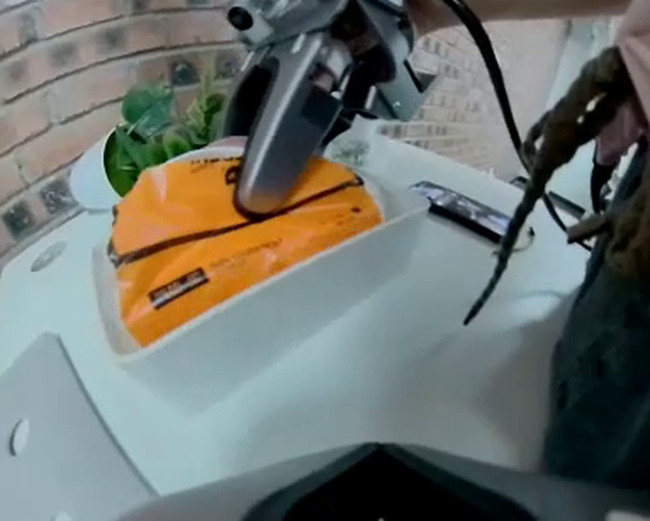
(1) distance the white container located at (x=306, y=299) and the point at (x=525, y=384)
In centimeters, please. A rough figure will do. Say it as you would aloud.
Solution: Sixteen centimetres.
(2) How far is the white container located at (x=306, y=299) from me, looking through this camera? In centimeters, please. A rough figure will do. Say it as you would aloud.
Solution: Fifteen centimetres.
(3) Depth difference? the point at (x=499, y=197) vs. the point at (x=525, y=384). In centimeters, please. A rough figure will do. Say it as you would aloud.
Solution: Twenty-seven centimetres.
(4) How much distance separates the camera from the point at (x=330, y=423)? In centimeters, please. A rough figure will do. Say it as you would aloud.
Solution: Twelve centimetres.
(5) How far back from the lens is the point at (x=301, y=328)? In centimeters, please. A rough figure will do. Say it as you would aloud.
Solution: Sixteen centimetres.
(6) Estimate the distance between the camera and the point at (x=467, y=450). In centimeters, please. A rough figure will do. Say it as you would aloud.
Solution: Ten centimetres.
